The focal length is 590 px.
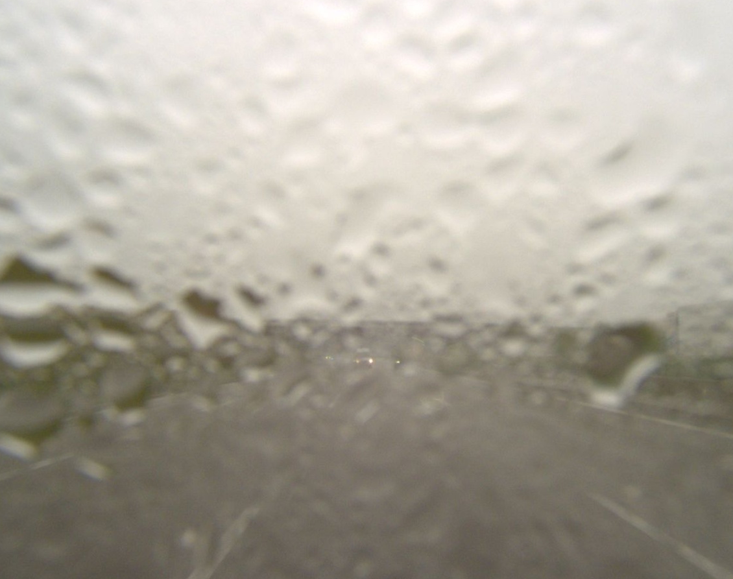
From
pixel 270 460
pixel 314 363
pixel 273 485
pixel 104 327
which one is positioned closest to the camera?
pixel 314 363

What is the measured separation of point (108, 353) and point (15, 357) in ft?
31.7

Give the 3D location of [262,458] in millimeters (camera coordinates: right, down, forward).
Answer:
(-1727, 2794, 9485)

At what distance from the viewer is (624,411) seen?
48.9 ft

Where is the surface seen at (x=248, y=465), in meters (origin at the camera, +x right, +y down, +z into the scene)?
(-1.89, 2.80, 9.10)

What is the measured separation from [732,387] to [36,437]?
15.3 metres

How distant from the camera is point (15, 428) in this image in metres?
15.2

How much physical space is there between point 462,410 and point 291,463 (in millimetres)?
8430

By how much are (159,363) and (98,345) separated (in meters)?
5.21

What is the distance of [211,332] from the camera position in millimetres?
74628

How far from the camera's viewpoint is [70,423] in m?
16.1

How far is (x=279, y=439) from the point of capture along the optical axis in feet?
38.8

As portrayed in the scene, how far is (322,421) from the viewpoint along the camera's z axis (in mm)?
14784

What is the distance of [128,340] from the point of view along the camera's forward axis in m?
41.4

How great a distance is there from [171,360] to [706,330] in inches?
1362

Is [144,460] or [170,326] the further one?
[170,326]

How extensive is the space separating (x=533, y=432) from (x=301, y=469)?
215 inches

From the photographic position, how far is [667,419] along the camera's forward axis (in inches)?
512

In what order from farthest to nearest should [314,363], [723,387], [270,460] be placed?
[723,387]
[270,460]
[314,363]

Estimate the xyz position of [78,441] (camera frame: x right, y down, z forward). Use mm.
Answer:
(-6151, 3256, 12325)

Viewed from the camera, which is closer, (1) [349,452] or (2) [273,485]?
(2) [273,485]

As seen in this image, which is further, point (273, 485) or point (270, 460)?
point (270, 460)

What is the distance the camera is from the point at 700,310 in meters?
32.8
